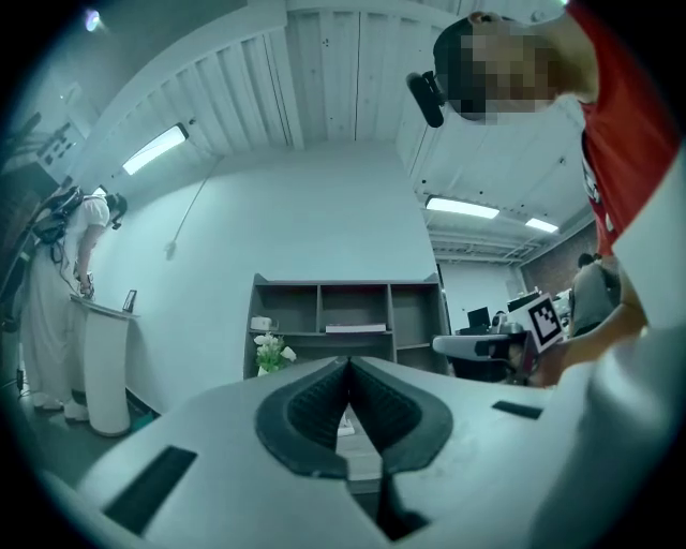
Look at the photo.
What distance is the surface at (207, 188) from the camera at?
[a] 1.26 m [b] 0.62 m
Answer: [a] 1.26 m
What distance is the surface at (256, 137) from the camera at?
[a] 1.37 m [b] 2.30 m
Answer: [a] 1.37 m
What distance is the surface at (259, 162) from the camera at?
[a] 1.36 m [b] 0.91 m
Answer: [a] 1.36 m
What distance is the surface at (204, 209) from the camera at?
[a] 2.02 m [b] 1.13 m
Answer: [b] 1.13 m
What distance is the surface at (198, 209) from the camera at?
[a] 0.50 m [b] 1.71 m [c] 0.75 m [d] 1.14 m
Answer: [d] 1.14 m
